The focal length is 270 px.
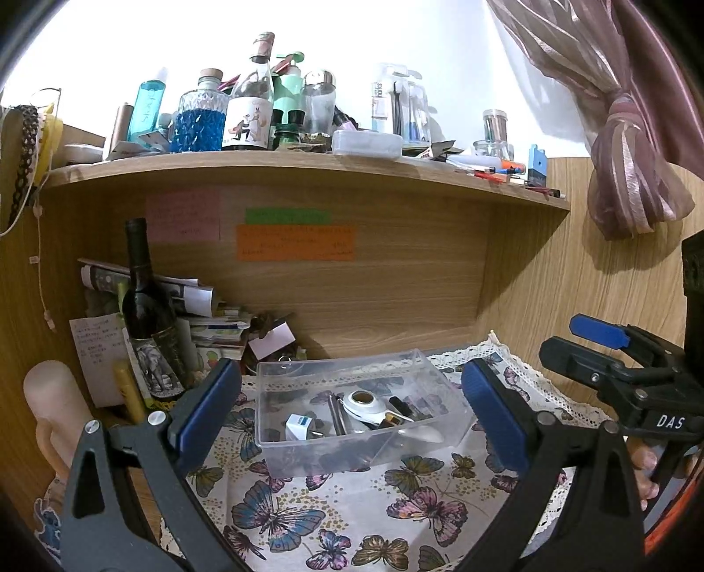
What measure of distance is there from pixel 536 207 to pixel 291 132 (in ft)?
1.458

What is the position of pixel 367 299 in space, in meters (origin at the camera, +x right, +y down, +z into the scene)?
(0.030, 0.031, 0.520)

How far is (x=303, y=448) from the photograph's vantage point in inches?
9.26

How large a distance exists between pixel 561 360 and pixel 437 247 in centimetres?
44.0

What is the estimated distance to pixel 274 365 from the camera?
373 millimetres

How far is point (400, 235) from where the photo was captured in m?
0.502

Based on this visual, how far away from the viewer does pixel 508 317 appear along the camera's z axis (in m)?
0.501

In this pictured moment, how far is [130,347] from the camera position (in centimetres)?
26.8

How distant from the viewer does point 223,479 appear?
0.227 meters

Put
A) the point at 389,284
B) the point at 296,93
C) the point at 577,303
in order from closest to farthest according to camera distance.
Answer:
the point at 296,93, the point at 577,303, the point at 389,284

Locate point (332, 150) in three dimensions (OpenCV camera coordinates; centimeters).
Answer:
(-1.7, -11.9, 22.1)

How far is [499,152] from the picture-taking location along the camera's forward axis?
38.4 cm

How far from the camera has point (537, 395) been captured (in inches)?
15.26

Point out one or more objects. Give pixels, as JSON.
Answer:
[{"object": "butterfly cloth", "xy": [308, 519]}, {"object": "clear bin", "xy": [352, 445]}]

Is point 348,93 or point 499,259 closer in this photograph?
point 348,93

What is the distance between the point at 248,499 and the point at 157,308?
0.239 metres

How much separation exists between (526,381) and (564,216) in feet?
1.055

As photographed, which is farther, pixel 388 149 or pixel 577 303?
pixel 577 303
